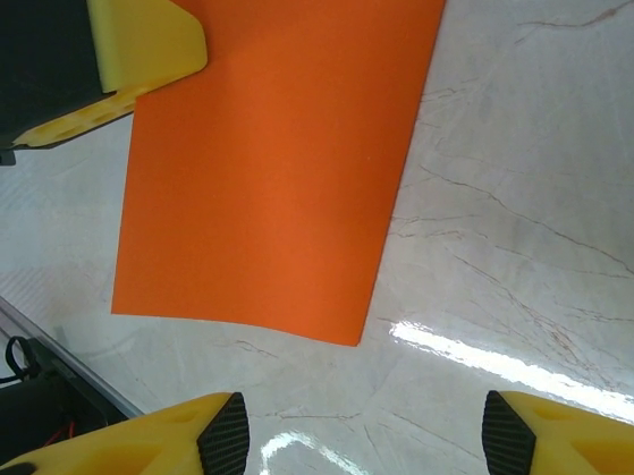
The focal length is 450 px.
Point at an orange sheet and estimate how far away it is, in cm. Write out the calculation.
Position in the image: (265, 164)
Opposite edges: (134, 122), (403, 159)
Size in pixels = √((403 − 134)² + (159 − 122)²) = 272 px
Physical size ≈ 9.5 cm
Distance = focal length × physical size ÷ size in pixels = 450 × 9.5 ÷ 272 = 15.7 cm
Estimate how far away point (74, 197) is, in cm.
35.5
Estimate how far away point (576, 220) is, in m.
0.127
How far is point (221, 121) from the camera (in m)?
0.157
